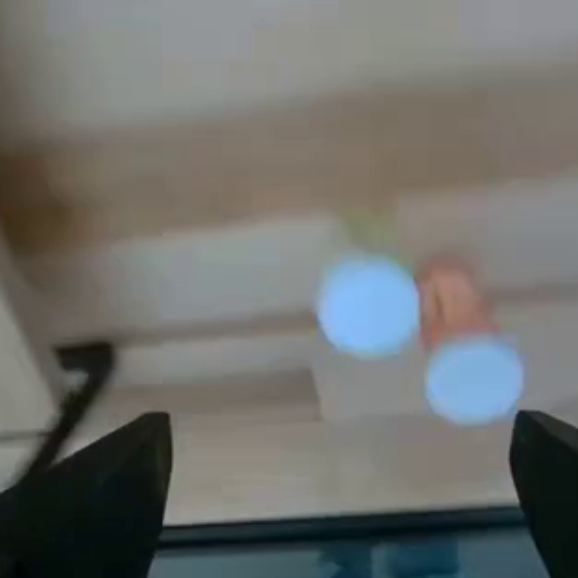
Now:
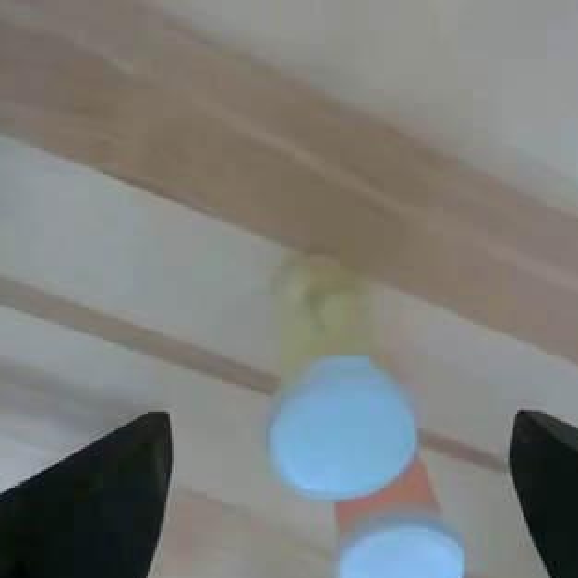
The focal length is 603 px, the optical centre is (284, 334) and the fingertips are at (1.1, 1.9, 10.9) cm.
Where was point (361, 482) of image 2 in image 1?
[404, 329]
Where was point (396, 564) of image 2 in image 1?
[467, 377]
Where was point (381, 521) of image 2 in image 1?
[440, 351]
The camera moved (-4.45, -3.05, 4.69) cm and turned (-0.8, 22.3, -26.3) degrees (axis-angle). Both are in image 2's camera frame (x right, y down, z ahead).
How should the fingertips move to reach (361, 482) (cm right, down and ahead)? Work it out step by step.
Same point in image 1: (404, 329)
Lens distortion: small
Without the rotation = (404, 329) rotated by (0.8, -22.3, 26.3) degrees = (166, 321)
Parallax in x = 166 - 361 = -195 px
Pixels from centre = 166 - 284 = -118 px
Depth = (focal length * move right - pixels from centre * move ahead) / parallax = (603 * (-4.45) - (-118) * 4.69) / (-195) = (-2683.35 - (-553.42)) / (-195) = -2129.93 / (-195) = 10.9 cm
Right of the camera = (x - centre x) * depth / focal length = (361 - 284) * 10.9 / 603 = 1.4 cm
Down from the camera = (y - centre y) * depth / focal length = (482 - 334) * 10.9 / 603 = 2.7 cm
Offset = (right, down, depth) - fingertips = (1.4, 2.7, 10.9) - (1.1, 1.9, 10.9) = (0.3, 0.8, 0.0) cm
Would closing now pinch that exact spot? yes
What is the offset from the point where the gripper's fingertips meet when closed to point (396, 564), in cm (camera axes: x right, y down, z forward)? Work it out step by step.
Same point in image 1: (467, 377)
Lens distortion: small
Without the rotation = (467, 377) rotated by (0.8, -22.3, 26.3) degrees = (200, 389)
Parallax in x = 200 - 396 = -196 px
Pixels from centre = 200 - 284 = -84 px
Depth = (focal length * move right - pixels from centre * move ahead) / parallax = (603 * (-4.45) - (-84) * 4.69) / (-196) = (-2683.35 - (-393.96)) / (-196) = -2289.39 / (-196) = 11.7 cm
Right of the camera = (x - centre x) * depth / focal length = (396 - 284) * 11.7 / 603 = 2.2 cm
Down from the camera = (y - centre y) * depth / focal length = (564 - 334) * 11.7 / 603 = 4.5 cm
Offset = (right, down, depth) - fingertips = (2.2, 4.5, 11.7) - (1.1, 1.9, 10.9) = (1.1, 2.6, 0.8) cm
Would closing now pinch that exact spot? no
